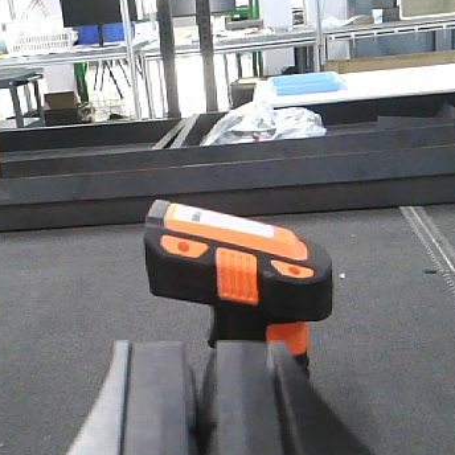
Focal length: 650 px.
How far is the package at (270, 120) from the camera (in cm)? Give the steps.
Actual size ~ 26.7 cm
Opposite edges: (214, 125), (318, 116)
Apparent size = sqrt((318 - 214)**2 + (125 - 116)**2) = 104 px
Depth = focal length * actual size / apparent size = 650 * 26.7 / 104 = 166.9 cm
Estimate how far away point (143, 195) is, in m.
0.913
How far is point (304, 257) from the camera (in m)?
0.345
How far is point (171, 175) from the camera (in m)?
0.898
